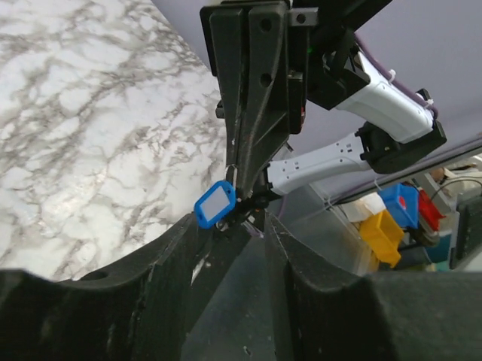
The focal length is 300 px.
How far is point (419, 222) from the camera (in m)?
1.394
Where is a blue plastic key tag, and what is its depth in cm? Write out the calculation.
Location: (216, 202)
Endpoints: (204, 193), (224, 215)
Size in the image = √((224 - 204)² + (215 - 193)²) = 30 px
Actual size ≈ 2.1 cm
Distance = focal length · actual size / size in the image = 300 · 2.1 / 30 = 21.0 cm
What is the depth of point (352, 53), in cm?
32.1
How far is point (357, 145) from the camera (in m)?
0.531
